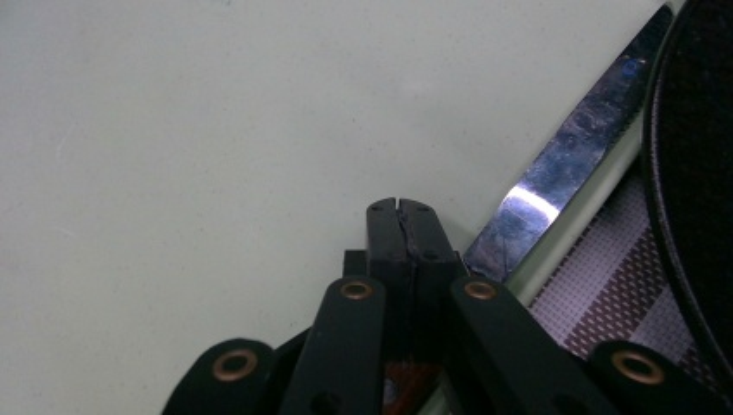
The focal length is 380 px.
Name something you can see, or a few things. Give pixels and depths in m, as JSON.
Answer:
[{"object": "black textured plate", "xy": [701, 173], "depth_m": 0.086}, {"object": "shiny blade", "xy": [571, 147], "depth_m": 0.108}, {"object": "pale green tray", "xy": [215, 130], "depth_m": 0.145}, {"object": "striped placemat", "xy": [605, 293], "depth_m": 0.101}]

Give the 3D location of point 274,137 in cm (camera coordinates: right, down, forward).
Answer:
(-3.4, -2.5, 13.8)

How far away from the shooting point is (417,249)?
0.079 metres

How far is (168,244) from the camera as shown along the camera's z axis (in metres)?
0.132

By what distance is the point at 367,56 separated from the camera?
0.141m

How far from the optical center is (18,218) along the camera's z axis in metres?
0.150

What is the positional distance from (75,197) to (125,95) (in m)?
0.048

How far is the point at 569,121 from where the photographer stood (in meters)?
0.112

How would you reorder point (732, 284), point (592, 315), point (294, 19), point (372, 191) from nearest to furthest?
1. point (732, 284)
2. point (592, 315)
3. point (372, 191)
4. point (294, 19)

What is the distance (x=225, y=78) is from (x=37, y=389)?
0.128 m

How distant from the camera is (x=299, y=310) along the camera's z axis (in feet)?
0.378

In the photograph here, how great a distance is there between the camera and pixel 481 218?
11.2 centimetres

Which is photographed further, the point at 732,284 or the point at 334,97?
the point at 334,97

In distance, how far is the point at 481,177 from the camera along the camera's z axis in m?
0.116

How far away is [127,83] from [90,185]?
4.8 centimetres

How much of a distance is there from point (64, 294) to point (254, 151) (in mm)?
86

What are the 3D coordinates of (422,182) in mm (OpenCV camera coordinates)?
(18, -8, 120)

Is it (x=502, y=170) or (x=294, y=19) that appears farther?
(x=294, y=19)
